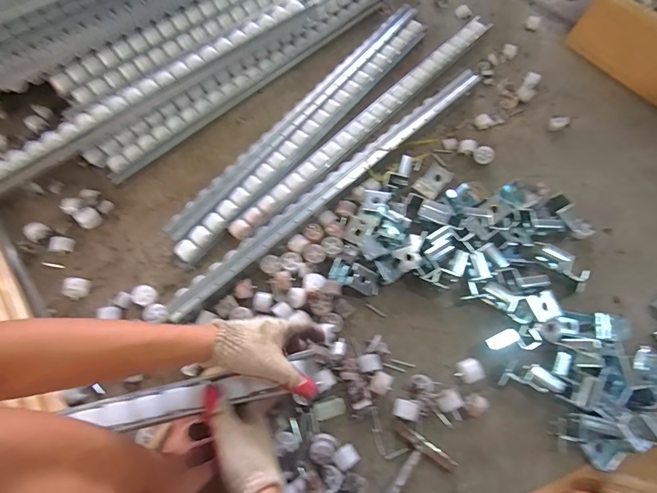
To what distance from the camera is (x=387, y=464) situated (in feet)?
1.852

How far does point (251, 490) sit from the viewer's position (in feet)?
1.248

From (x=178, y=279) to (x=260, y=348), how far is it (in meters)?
0.337

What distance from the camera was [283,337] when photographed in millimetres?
471

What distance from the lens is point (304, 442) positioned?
57.6cm

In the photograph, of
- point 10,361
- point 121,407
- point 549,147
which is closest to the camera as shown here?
point 10,361

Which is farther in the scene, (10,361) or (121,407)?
(121,407)

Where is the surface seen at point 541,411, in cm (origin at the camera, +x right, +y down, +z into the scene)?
(34.1, 26.4, 58.3)

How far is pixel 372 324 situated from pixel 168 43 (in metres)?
0.778

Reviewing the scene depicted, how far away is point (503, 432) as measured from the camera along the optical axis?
57.8cm

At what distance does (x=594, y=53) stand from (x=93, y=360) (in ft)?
3.823

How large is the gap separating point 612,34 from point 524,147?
0.348m

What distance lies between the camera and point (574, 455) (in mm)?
561

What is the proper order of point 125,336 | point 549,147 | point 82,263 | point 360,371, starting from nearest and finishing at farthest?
1. point 125,336
2. point 360,371
3. point 82,263
4. point 549,147

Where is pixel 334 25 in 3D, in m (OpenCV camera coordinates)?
(0.014, -0.552, 0.910)

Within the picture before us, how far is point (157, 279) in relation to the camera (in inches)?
27.64

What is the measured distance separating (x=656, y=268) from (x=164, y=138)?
102.2cm

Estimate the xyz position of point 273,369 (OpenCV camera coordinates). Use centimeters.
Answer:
(-6.4, 14.3, 42.6)

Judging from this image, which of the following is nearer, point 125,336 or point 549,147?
point 125,336

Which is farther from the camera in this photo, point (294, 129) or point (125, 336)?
point (294, 129)

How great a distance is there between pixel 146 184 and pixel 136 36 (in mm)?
344

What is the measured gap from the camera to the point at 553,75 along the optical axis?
878 mm

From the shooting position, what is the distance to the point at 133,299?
2.163 ft
